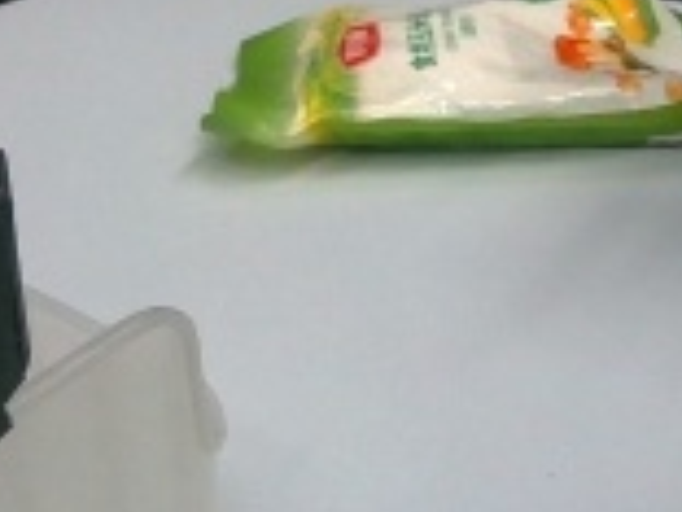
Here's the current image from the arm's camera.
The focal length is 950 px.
| the pouch near (500, 72) observed depth | 14.9 inches. |
| depth to the surface at (343, 133) | 14.5 inches. |
| depth reading for the surface at (128, 80) | 18.2 inches. |
